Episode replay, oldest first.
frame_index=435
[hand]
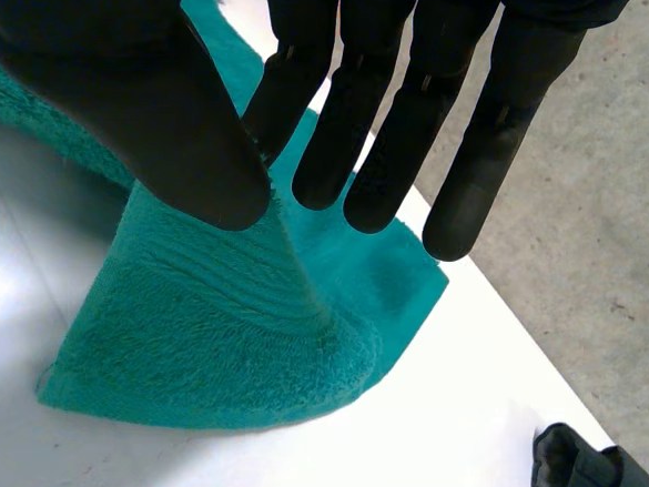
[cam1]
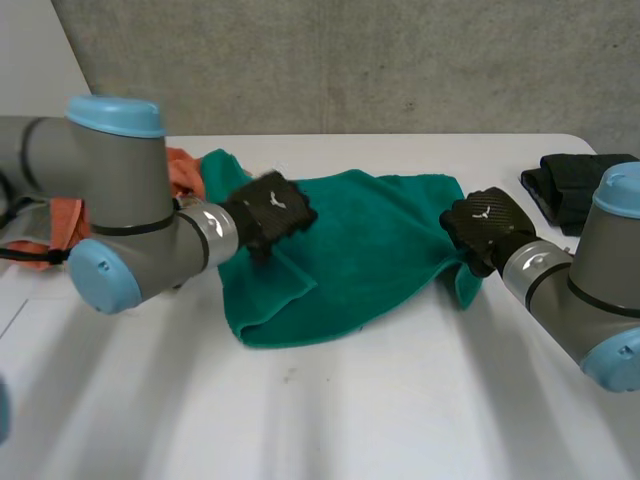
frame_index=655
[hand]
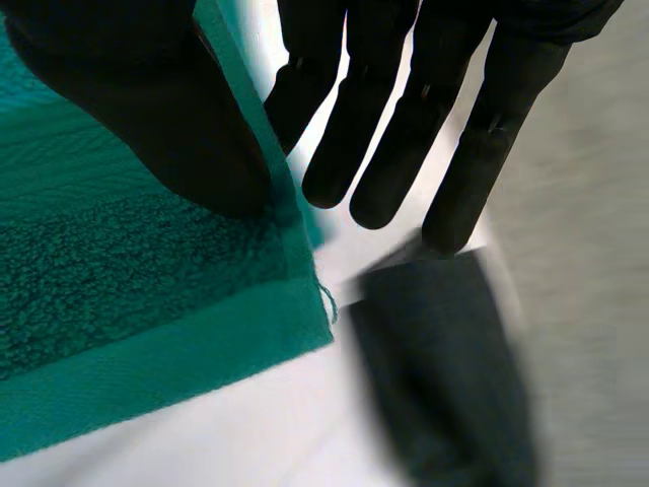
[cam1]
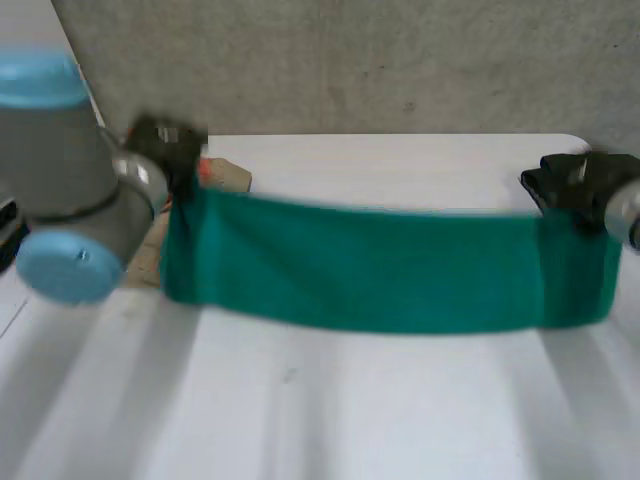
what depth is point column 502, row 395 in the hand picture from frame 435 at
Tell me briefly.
About 16.2 in.
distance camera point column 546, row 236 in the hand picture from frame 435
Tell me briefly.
Around 22.5 in.
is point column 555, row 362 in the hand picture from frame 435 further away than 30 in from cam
Nope
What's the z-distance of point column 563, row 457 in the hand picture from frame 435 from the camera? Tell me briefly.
14.4 in from the camera.
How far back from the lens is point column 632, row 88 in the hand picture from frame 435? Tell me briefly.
It's 19.9 in away.
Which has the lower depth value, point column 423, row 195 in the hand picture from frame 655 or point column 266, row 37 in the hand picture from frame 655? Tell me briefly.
Point column 266, row 37 in the hand picture from frame 655, by the look of it.
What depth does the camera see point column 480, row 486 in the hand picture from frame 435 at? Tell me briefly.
11.7 in, roughly.
